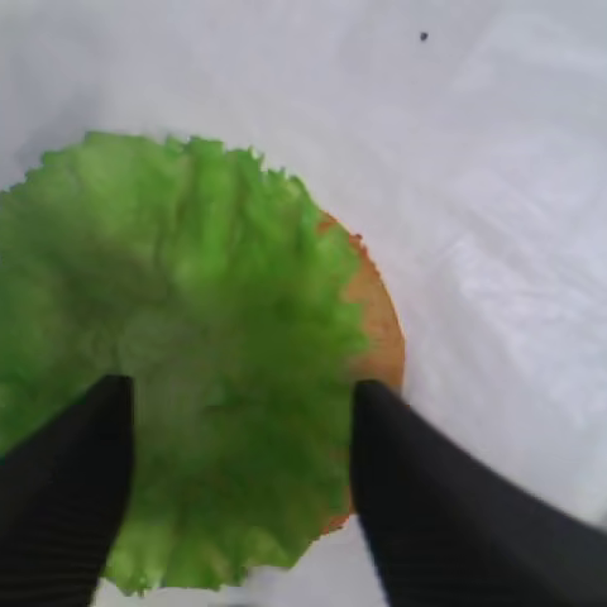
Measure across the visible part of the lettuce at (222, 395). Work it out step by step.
True size ≈ 11.8 cm
Endpoints: (27, 175), (339, 527)
Size in pixels = √((339 - 27)² + (527 - 175)²) = 470 px
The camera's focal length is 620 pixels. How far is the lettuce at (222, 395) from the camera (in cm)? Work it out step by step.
Depth = focal length × true size / size in pixels = 620 × 11.8 / 470 = 15.6 cm
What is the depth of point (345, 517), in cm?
15.1
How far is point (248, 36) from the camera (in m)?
0.168
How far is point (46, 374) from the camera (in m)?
0.161
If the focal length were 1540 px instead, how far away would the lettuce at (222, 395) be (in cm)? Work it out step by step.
Depth = focal length × true size / size in pixels = 1540 × 11.8 / 470 = 38.7 cm
